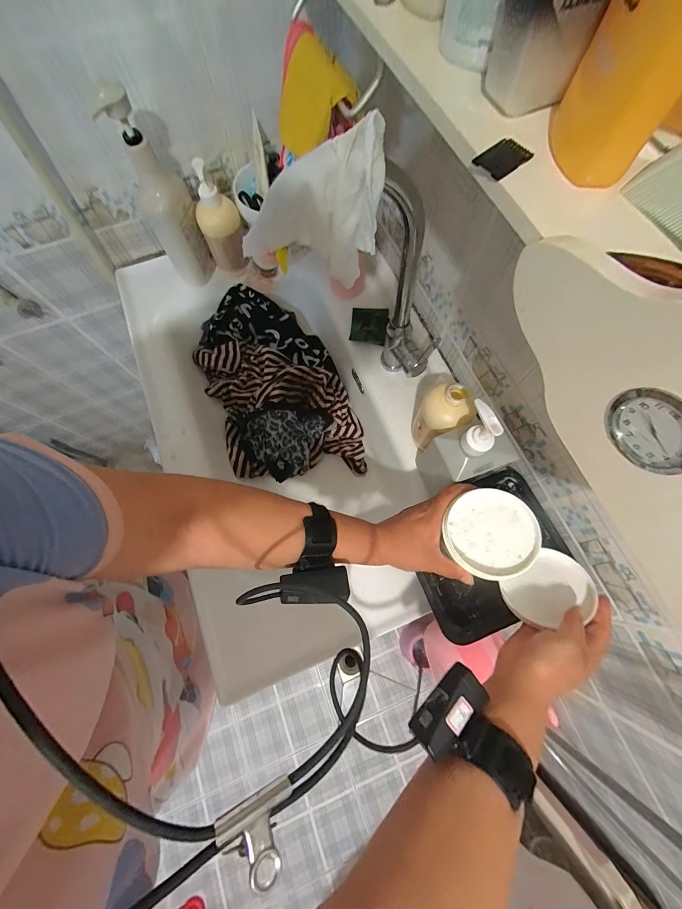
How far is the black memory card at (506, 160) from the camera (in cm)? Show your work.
Edge pixels: (471, 162), (533, 154)
Actual size ~ 4.0 cm
Apparent size = sqrt((533 - 471)**2 + (162 - 154)**2) = 63 px
Focal length ~ 320 px
Distance = focal length * actual size / apparent size = 320 * 4.0 / 63 = 20.3 cm
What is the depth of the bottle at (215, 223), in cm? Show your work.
Edge pixels: (191, 161), (242, 272)
Actual size ~ 21.9 cm
Apparent size = sqrt((242 - 191)**2 + (272 - 161)**2) = 122 px
Distance = focal length * actual size / apparent size = 320 * 21.9 / 122 = 57.4 cm
